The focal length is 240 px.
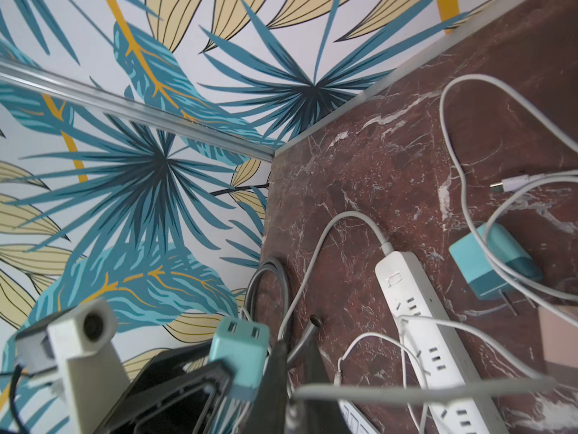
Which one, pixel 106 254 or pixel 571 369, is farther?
pixel 106 254

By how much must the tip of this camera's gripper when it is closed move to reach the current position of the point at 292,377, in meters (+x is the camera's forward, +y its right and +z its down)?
(0.324, 0.003, 0.205)

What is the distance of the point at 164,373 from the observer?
8.35 inches

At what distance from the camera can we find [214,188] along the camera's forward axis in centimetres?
66.5

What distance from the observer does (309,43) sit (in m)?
0.338

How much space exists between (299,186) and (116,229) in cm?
41.9

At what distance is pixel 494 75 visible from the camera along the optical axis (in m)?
0.223

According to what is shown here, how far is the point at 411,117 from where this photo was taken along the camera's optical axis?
0.297 m

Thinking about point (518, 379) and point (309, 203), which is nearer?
point (518, 379)

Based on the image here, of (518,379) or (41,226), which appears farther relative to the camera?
(41,226)

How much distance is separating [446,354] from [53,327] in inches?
11.66

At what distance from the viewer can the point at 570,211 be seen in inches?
6.66

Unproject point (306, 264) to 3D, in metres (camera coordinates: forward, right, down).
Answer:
(0.446, 0.032, 0.080)

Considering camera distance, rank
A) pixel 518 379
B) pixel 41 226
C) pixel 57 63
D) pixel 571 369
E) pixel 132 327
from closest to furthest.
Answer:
1. pixel 571 369
2. pixel 518 379
3. pixel 57 63
4. pixel 41 226
5. pixel 132 327

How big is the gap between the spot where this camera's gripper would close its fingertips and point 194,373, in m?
0.117

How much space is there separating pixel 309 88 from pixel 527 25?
0.287m

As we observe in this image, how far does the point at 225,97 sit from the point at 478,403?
1.791 ft

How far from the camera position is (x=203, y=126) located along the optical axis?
2.062ft

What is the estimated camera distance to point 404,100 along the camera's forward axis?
310 mm

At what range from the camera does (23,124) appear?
487 millimetres

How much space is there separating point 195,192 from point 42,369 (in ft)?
1.631

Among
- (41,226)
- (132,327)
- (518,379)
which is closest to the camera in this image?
(518,379)

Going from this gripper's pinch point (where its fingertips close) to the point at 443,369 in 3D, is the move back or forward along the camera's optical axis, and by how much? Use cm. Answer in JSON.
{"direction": "forward", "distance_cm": 10.7}

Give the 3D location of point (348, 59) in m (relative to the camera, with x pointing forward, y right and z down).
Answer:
(0.354, 0.088, -0.216)

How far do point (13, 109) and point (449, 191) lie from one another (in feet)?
2.495

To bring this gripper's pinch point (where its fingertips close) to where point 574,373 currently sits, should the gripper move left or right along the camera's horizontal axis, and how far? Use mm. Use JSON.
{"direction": "right", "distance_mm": 165}

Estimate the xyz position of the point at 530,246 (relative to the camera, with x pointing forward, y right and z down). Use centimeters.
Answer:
(18.5, 18.7, 2.1)
